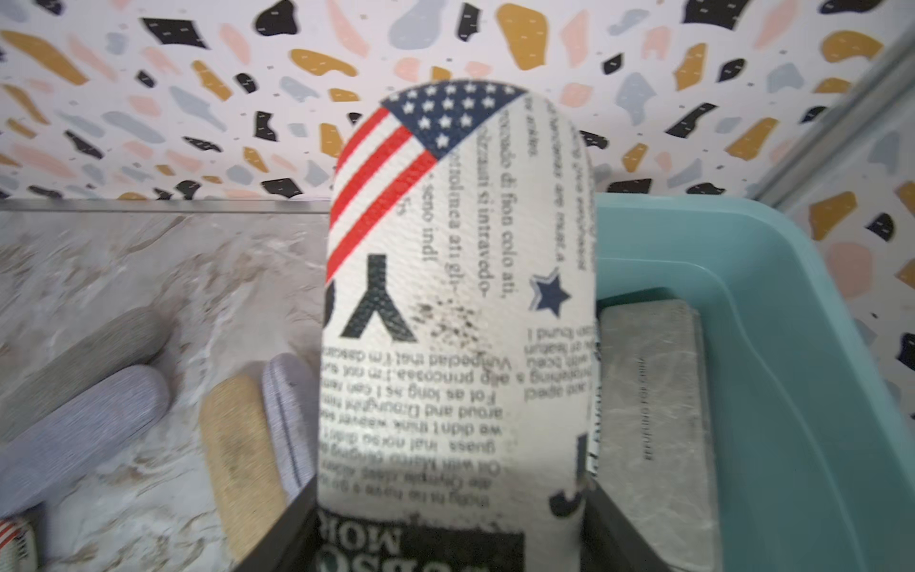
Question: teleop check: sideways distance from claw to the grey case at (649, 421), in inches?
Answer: right: 5.3 in

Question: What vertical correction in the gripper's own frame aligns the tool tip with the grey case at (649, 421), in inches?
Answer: down: 3.4 in

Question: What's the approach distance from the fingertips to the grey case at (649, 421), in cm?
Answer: 9.5 cm

